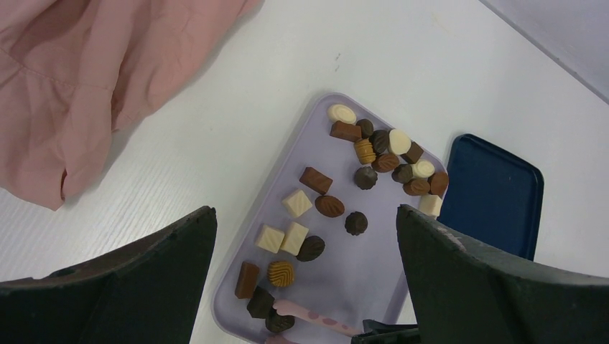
Suppose the arm on whichever side of the frame is closer handles the pink cloth located at (100,56). Is that the right-side arm?
Answer:
No.
Rotate the picture 90 degrees clockwise: which edge, top or bottom, is the pink cloth located at (100,56) now closer to?
Answer:
Top.
